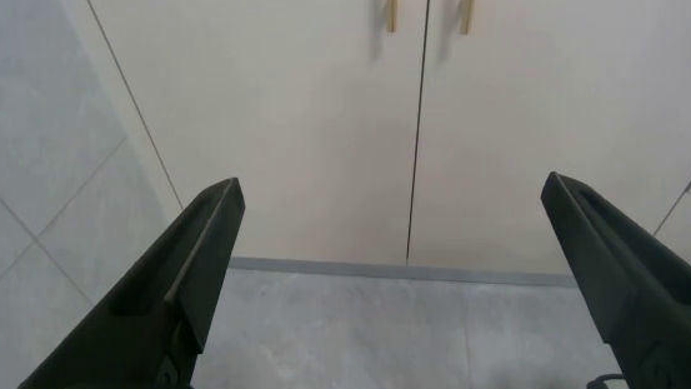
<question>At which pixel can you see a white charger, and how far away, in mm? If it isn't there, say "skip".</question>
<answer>skip</answer>
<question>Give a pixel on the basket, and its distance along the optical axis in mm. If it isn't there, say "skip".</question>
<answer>skip</answer>
